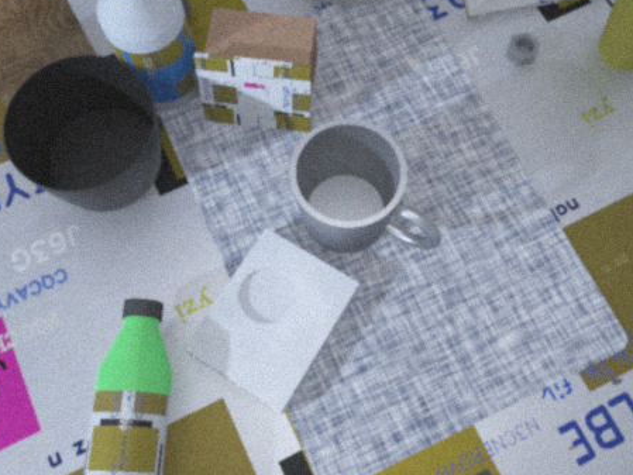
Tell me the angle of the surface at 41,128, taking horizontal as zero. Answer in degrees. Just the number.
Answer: 80
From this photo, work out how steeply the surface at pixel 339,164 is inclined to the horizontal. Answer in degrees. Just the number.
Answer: 85
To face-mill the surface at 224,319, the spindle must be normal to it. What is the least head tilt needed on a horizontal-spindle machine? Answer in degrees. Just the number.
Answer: 90
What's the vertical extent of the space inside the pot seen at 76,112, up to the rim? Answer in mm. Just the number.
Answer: 70
